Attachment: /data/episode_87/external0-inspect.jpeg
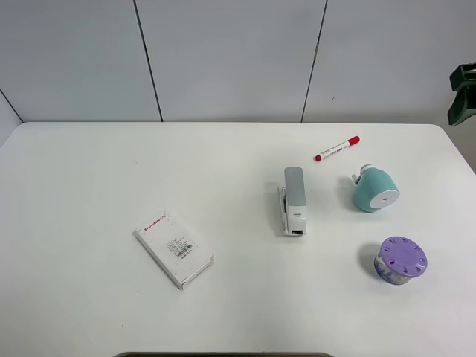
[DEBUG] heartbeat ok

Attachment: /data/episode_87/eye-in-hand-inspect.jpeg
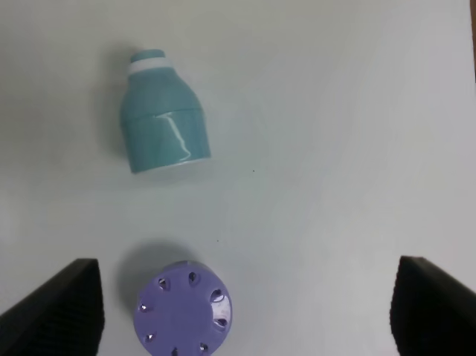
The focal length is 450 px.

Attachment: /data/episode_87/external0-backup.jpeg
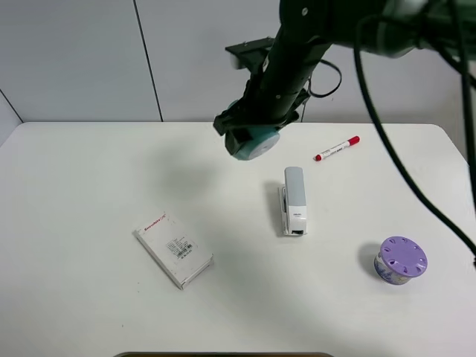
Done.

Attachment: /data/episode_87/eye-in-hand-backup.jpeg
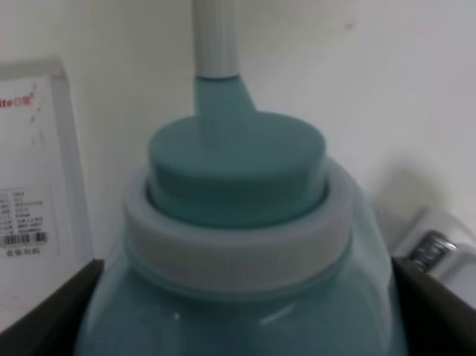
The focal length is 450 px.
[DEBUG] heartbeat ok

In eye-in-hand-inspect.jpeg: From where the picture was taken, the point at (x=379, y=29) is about 414 millimeters away.
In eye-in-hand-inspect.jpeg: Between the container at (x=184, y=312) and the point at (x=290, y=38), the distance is 255 millimeters.
